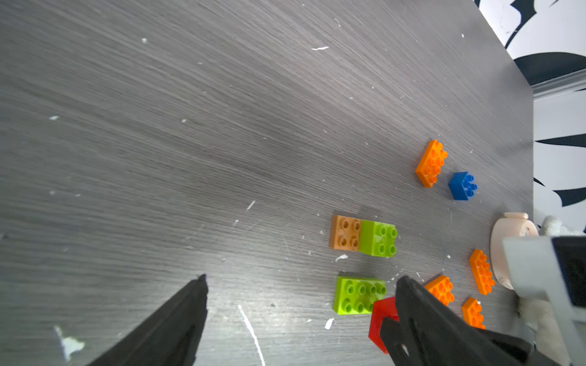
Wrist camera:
Operator: In the OpenGL convention, where the camera looks down the negative z axis, which object has a z value nearer to zero, the green square brick at (359,292) or the blue brick at (462,187)?
Robot: the green square brick
Operator: Viewing this photo upside down, on which side of the green square brick at (359,292) does the blue brick at (462,187) appear: left or right?
Robot: left
Operator: On which side should I place a label so it sits over the blue brick at (462,187), left or right?
Robot: right
Operator: Relative to the green square brick at (359,292), does the blue brick at (462,187) belong to the foreground or the background of the shot?
Robot: the background
